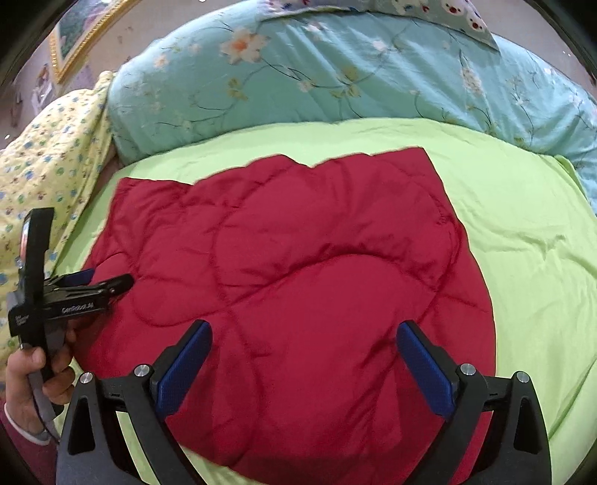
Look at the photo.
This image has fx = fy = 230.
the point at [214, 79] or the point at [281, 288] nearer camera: The point at [281, 288]
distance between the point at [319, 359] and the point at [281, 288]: 0.052 m
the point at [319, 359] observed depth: 0.115 m
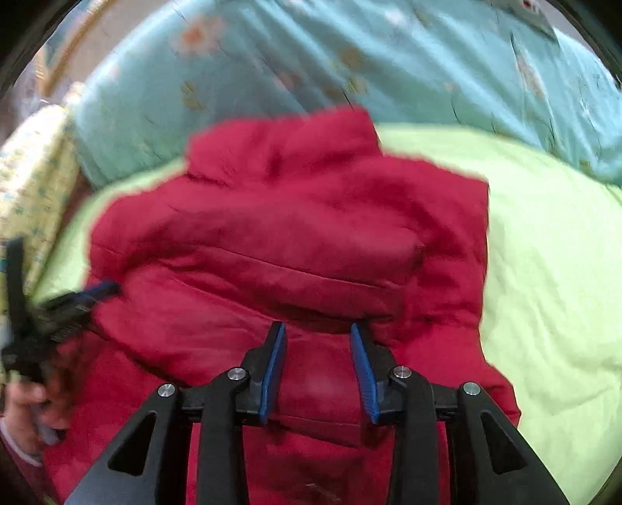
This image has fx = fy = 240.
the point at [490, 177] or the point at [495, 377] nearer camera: The point at [495, 377]
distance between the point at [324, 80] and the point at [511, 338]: 0.371 m
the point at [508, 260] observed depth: 0.159 m
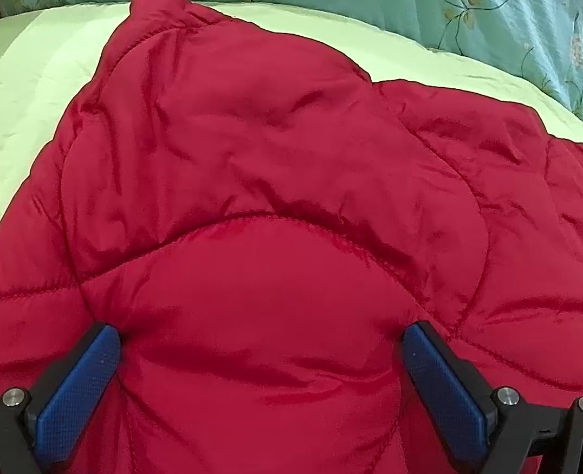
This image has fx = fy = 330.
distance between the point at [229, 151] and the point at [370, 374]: 0.087 m
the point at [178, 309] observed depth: 0.089 m
